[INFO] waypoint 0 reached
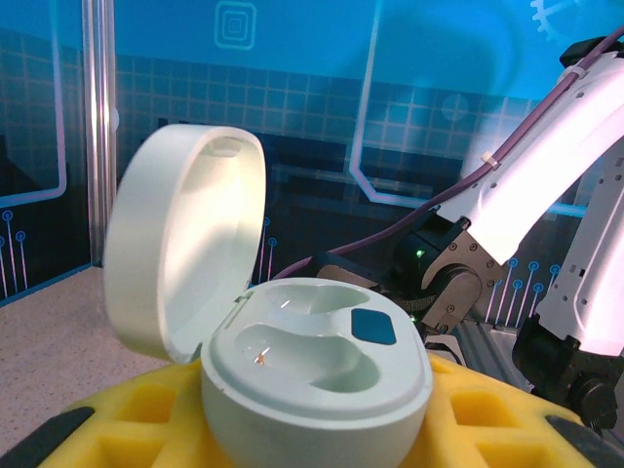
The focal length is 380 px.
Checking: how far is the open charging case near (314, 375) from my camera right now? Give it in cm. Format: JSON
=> {"value_cm": 6.6}
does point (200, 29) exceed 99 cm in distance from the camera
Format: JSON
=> {"value": false}
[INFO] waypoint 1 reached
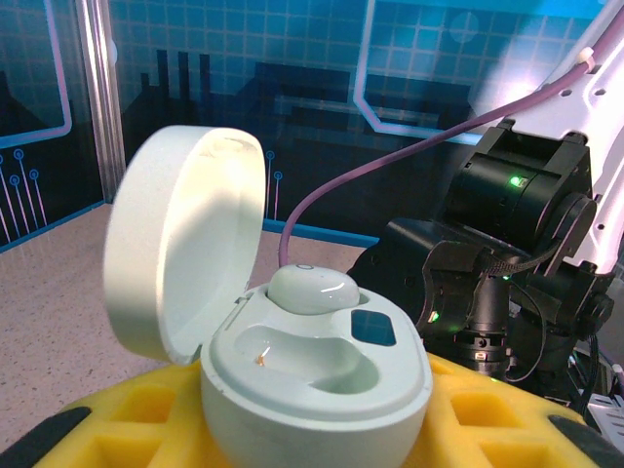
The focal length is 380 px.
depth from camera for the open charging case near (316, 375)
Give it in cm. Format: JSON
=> {"value_cm": 6.4}
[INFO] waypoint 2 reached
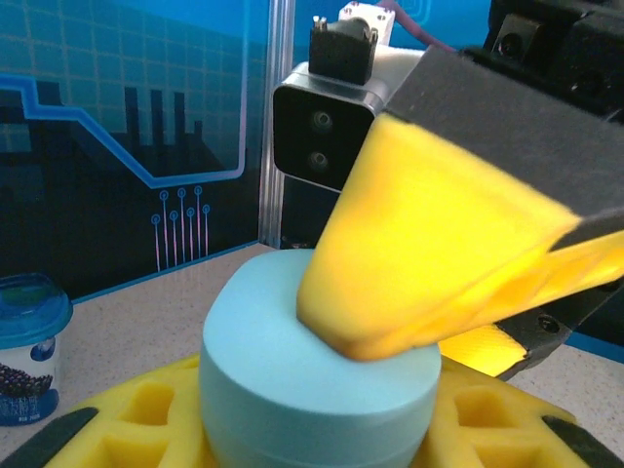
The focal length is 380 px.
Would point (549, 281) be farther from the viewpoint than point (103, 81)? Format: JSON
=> {"value": false}
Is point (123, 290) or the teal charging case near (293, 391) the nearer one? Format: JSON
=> {"value": "teal charging case near (293, 391)"}
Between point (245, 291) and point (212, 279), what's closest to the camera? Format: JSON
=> {"value": "point (245, 291)"}
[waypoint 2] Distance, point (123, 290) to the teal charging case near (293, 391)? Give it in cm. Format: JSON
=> {"value_cm": 60.4}
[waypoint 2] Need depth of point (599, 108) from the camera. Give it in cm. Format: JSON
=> {"value_cm": 8.2}
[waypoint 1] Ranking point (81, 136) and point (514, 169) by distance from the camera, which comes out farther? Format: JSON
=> {"value": "point (81, 136)"}
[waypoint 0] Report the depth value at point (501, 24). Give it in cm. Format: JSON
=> {"value_cm": 59.8}
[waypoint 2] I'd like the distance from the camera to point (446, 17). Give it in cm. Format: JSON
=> {"value_cm": 60.1}
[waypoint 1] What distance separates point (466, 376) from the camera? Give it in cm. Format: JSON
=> {"value_cm": 7.0}
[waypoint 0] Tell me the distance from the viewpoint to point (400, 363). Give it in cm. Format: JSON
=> {"value_cm": 6.3}
